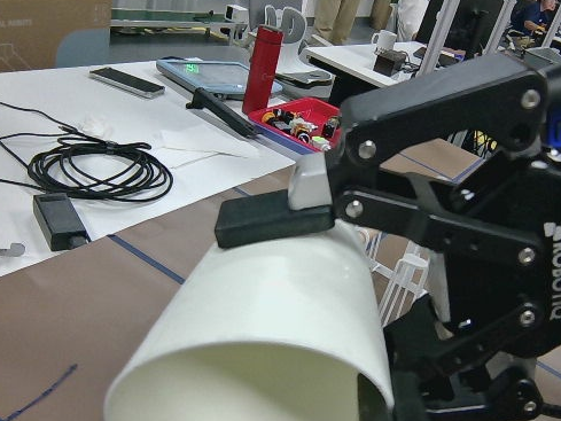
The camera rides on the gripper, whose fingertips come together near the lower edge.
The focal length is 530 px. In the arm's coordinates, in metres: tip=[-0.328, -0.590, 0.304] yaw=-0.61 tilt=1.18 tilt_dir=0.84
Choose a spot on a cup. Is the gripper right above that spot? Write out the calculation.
Cup: at (260, 361)
Spot straight below the gripper: (395, 404)
Offset right in the picture ≈ -0.042 m
Offset up in the picture ≈ 0.027 m
Picture right, in the arm's axes = (cos(yaw), sin(yaw)) = (cos(-0.61), sin(-0.61)) = (0.820, -0.573)
Picture up, in the arm's axes = (-sin(yaw), cos(yaw)) = (0.573, 0.820)
Move = offset right × picture right + offset up × picture up = -0.042 × (0.820, -0.573) + 0.027 × (0.573, 0.820) = (-0.019, 0.046) m
Goal = tip + move = (-0.328, -0.590) + (-0.019, 0.046) = (-0.347, -0.544) m
Length of the move = √((-0.019)² + 0.046²) = 0.050 m
Lined up (within 0.02 m)? 0.050 ≥ 0.02, so no
